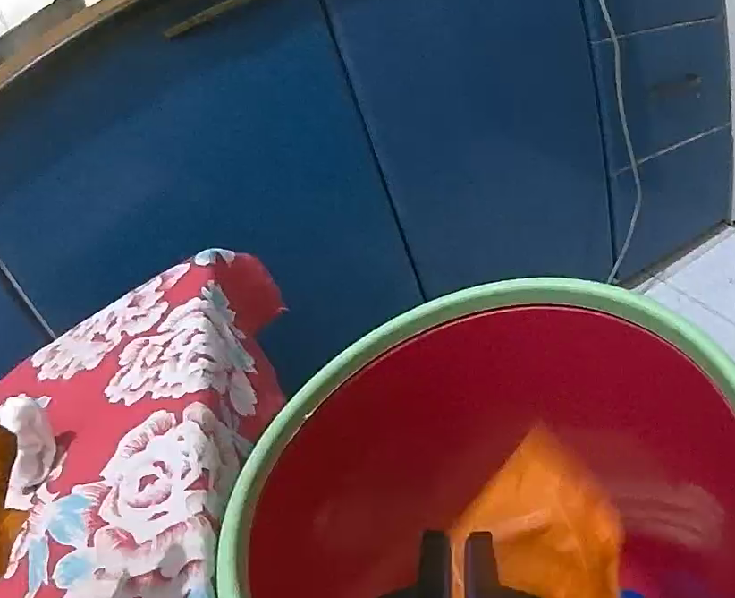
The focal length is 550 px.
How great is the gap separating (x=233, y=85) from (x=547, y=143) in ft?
1.526

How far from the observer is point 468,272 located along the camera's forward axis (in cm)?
83.2

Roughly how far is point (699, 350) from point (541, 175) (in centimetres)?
63.8

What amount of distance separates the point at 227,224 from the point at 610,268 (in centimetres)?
68.6

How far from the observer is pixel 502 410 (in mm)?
326

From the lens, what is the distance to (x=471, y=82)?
701 millimetres

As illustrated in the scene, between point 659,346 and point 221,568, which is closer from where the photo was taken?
point 221,568

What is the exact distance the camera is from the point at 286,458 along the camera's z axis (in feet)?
0.886

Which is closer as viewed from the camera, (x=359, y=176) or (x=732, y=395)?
(x=732, y=395)

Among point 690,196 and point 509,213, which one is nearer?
point 509,213

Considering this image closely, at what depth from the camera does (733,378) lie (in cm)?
19.6

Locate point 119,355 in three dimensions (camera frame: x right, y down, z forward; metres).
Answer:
(-0.186, 0.034, 0.380)

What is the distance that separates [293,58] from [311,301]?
1.052ft

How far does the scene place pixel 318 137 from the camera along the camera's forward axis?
65.7cm

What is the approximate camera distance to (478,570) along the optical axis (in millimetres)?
96

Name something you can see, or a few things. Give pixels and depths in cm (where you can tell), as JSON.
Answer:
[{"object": "green bin", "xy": [245, 476], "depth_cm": 24.9}, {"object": "thin orange bag", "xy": [549, 530]}]

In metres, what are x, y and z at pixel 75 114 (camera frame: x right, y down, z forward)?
(-0.326, -0.217, 0.527)

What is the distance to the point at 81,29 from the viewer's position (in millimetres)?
474
